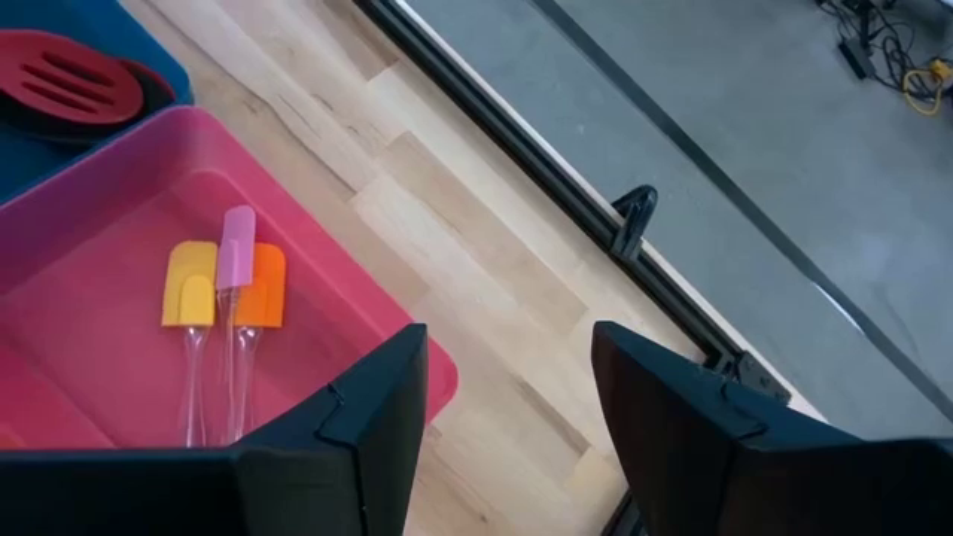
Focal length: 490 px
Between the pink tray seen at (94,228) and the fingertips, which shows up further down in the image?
The fingertips
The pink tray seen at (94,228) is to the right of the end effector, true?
No
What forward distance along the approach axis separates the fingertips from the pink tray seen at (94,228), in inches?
Roughly 8.5 in
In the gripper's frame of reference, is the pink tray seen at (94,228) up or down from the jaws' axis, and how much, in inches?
Down 1.4 in
